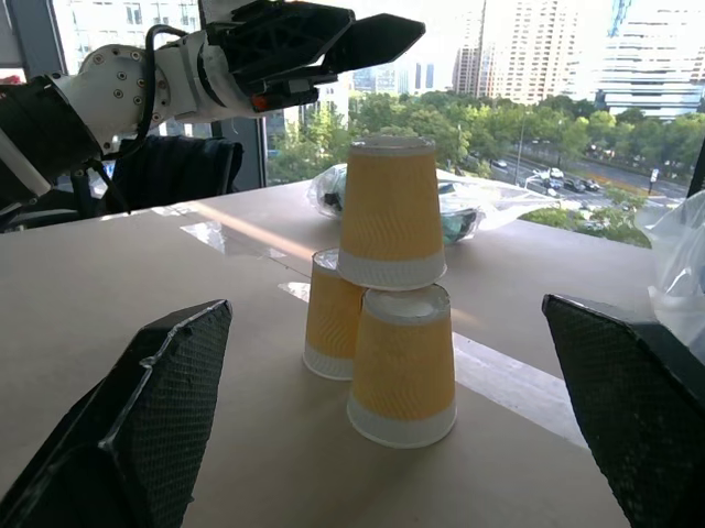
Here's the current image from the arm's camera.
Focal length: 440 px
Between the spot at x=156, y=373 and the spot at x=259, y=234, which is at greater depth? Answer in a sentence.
The spot at x=259, y=234 lies farther out.

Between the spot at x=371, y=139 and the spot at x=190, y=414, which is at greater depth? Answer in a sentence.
The spot at x=371, y=139 lies farther out.

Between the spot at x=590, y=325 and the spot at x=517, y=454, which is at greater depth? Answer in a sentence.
The spot at x=517, y=454 lies farther out.

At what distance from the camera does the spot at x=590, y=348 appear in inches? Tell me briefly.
Roughly 3.2 inches from the viewpoint.

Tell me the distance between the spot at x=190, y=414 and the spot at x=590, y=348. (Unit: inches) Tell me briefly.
Looks like 3.0 inches.

